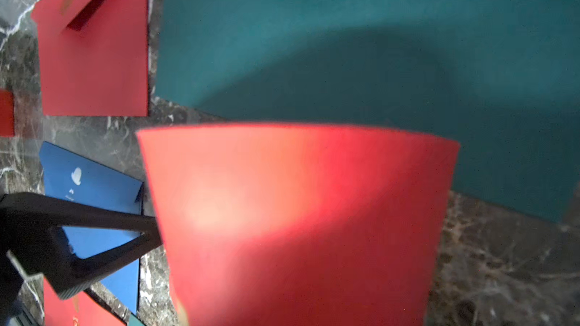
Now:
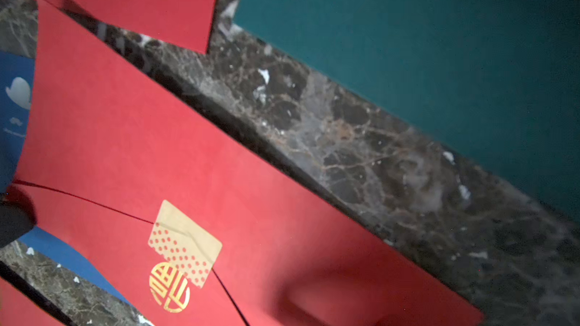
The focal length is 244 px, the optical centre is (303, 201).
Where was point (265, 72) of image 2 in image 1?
[171, 115]
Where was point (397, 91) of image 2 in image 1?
[221, 104]
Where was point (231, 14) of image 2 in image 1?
[153, 92]
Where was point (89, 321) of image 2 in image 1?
[119, 306]
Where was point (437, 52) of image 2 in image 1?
[231, 78]
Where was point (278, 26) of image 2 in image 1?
[172, 90]
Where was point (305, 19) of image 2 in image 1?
[180, 83]
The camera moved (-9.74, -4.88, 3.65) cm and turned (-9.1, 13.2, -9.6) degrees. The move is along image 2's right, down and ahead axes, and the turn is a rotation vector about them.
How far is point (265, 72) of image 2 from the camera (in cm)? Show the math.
Same point in image 1: (171, 115)
Lens distortion: small, but non-square pixels can throw off triangulation
Depth ≈ 9.4 cm
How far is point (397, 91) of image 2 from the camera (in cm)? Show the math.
Same point in image 1: (221, 104)
Lens distortion: small, but non-square pixels can throw off triangulation
Depth ≈ 8.1 cm
